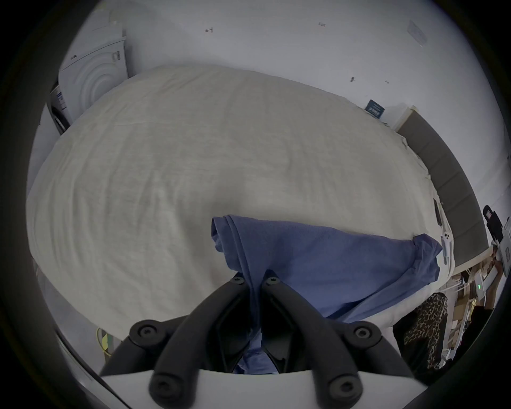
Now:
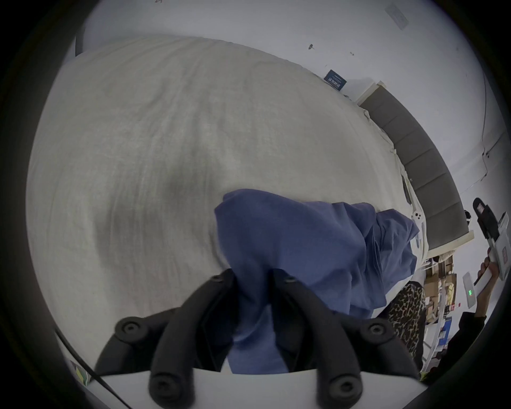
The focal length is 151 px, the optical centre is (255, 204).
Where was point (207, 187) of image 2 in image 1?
[339, 228]
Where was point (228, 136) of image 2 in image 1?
[340, 196]
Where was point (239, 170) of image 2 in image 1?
[349, 218]
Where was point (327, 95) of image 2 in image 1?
[375, 135]
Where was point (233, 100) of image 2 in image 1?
[333, 165]
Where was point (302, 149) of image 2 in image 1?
[371, 199]
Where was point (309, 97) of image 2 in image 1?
[367, 146]
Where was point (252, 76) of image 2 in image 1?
[332, 134]
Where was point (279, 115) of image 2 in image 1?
[357, 174]
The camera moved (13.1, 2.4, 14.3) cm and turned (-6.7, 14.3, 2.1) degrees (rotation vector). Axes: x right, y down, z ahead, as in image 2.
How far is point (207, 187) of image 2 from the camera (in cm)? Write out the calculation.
Match in image 1: (339, 228)
Lens distortion: too large to triangulate
Depth by eye ≈ 13.2 cm
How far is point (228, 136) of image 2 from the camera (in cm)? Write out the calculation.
Match in image 1: (340, 196)
Lens distortion: too large to triangulate
Depth by eye ≈ 16.5 cm
